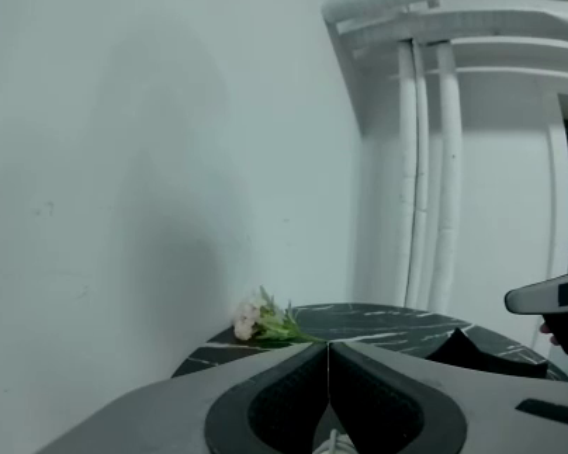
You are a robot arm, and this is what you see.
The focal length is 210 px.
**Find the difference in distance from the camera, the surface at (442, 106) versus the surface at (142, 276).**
34.6cm

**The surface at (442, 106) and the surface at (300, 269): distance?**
93.1cm

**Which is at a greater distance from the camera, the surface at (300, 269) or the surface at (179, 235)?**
the surface at (300, 269)

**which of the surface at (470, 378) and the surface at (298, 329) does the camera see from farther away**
the surface at (298, 329)

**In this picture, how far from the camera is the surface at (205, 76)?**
43.0cm

